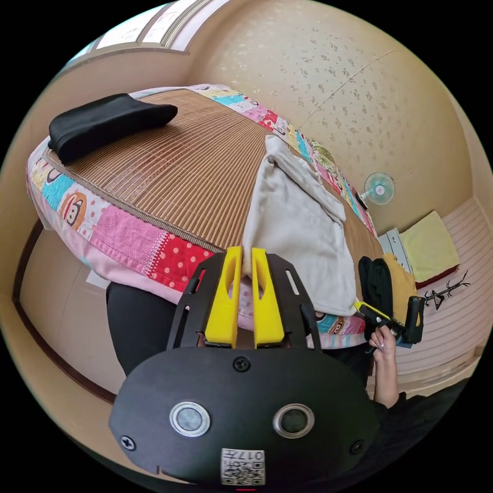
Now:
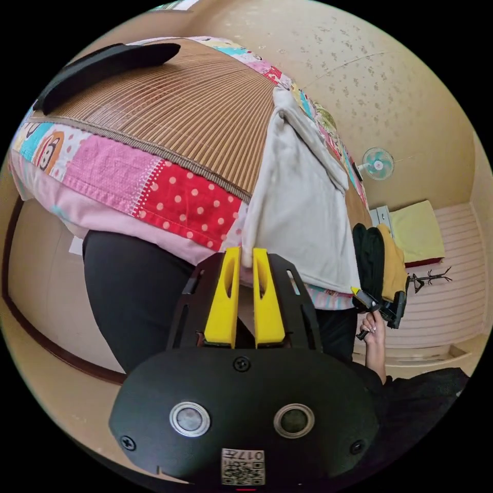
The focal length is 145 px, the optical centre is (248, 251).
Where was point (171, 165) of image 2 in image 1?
[174, 237]
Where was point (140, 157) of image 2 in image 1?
[151, 231]
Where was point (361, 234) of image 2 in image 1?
[367, 268]
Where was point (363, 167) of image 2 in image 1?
[366, 195]
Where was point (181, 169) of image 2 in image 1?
[182, 240]
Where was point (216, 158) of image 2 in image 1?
[211, 227]
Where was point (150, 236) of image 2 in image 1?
[160, 292]
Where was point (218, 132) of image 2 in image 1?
[212, 201]
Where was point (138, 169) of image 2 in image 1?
[150, 241]
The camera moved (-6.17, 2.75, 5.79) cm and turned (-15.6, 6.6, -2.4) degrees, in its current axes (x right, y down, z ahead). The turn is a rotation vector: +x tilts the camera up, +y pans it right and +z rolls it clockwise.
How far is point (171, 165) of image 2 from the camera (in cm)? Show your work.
Match in image 1: (174, 237)
Lens distortion: too large to triangulate
Depth ≈ 18.8 cm
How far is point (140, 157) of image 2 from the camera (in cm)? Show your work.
Match in image 1: (151, 231)
Lens distortion: too large to triangulate
Depth ≈ 16.1 cm
